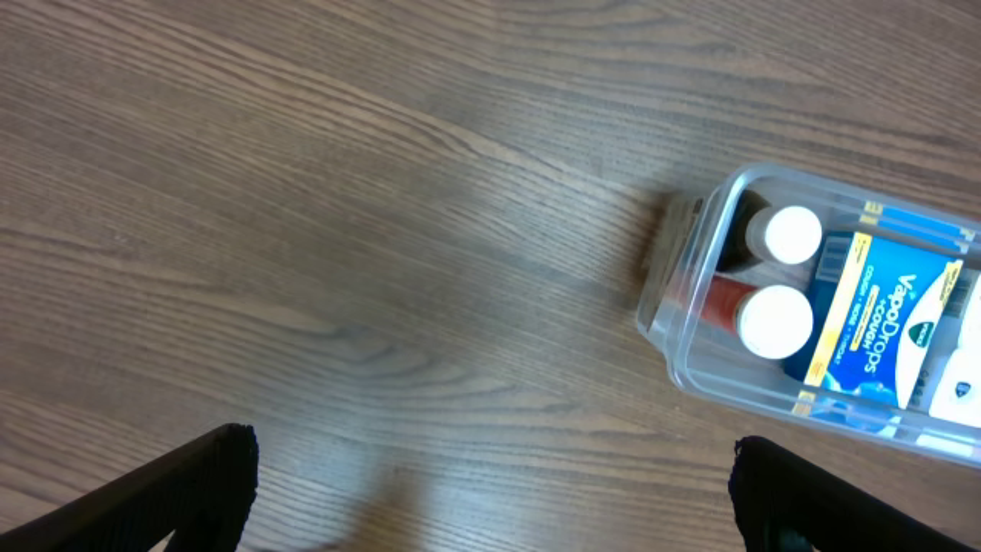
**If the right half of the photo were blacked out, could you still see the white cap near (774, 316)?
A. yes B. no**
B.

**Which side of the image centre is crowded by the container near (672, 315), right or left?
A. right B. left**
A.

